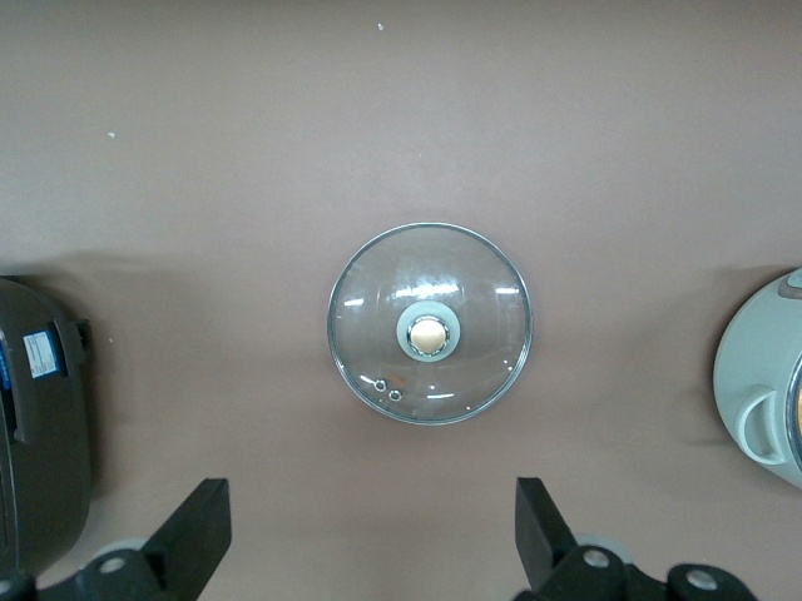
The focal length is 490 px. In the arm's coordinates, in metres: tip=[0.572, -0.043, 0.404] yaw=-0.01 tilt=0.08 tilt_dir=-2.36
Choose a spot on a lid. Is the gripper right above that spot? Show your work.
Lid: at (430, 312)
Where the gripper would land: (416, 308)
Gap right in the picture ≈ 0.016 m
Gap up in the picture ≈ -0.005 m
Picture right, in the arm's axes = (cos(yaw), sin(yaw)) = (cos(-0.01), sin(-0.01)) = (1.000, -0.010)
Picture up, in the arm's axes = (-sin(yaw), cos(yaw)) = (0.010, 1.000)
Move = gap right · picture right + gap up · picture up = 0.016 · (1.000, -0.010) + (-0.005) · (0.010, 1.000) = (0.016, -0.005) m
Target = tip + move = (0.572, -0.043) + (0.016, -0.005) = (0.588, -0.048) m
Distance to move = √(0.016² + (-0.005)²) = 0.017 m
Lined up (within 0.02 m)? 0.017 < 0.02, so yes
